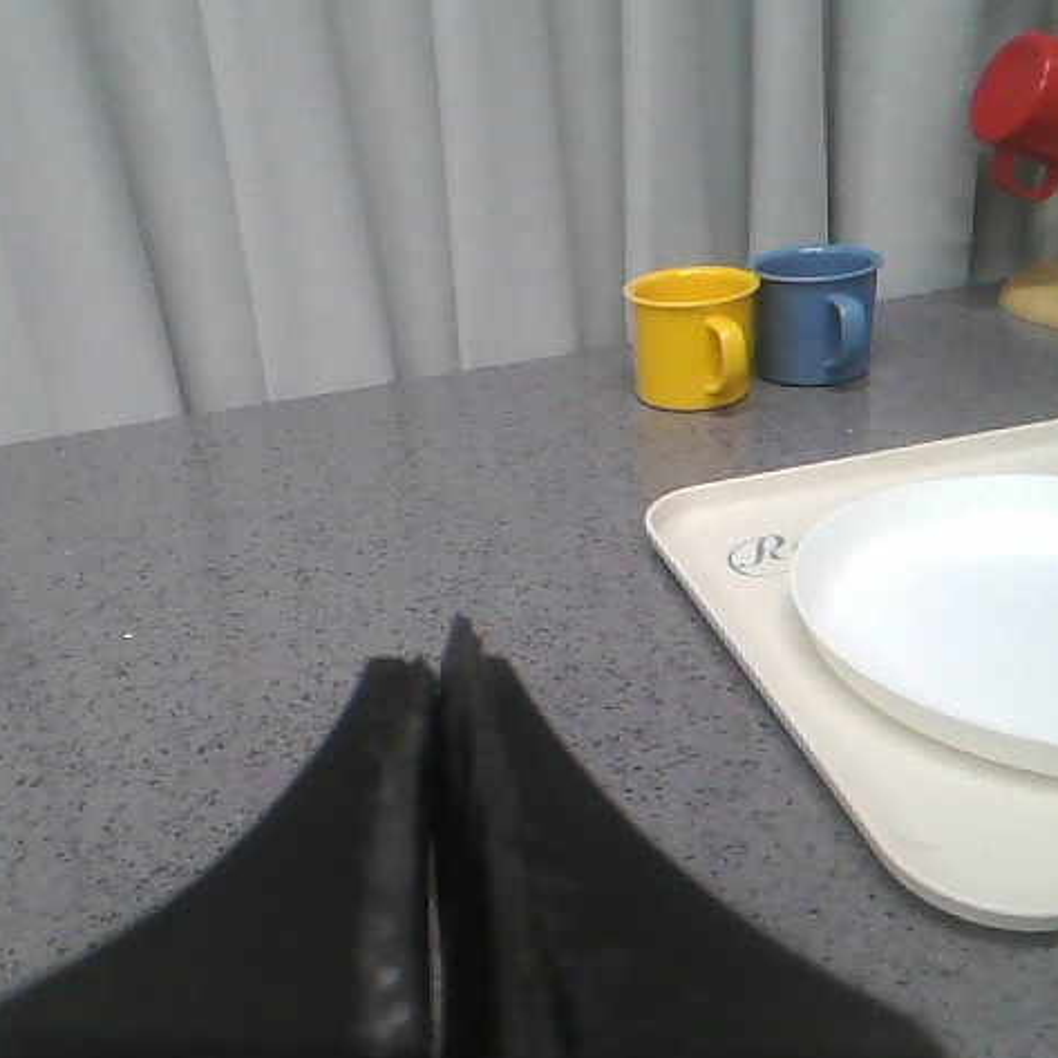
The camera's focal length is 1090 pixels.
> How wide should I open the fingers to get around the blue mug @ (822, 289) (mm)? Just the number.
63
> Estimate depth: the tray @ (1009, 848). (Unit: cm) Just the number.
31.6
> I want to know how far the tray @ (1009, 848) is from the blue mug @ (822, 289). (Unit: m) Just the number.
0.381
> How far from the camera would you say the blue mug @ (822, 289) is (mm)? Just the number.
625
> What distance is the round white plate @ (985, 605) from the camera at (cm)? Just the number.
42.1
